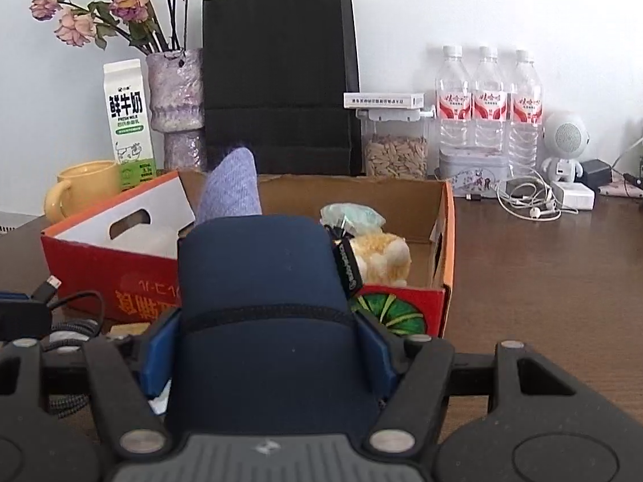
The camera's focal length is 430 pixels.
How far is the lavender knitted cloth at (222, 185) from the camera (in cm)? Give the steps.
Real size ≈ 4.2 cm
Endpoints: (204, 188), (257, 180)
Apparent size = sqrt((257 - 204)^2 + (188 - 180)^2) = 54 px
Distance from the camera = focal length * real size / apparent size = 430 * 4.2 / 54 = 33.4 cm
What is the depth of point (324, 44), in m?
0.604
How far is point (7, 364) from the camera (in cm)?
7.5
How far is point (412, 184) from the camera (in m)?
0.417
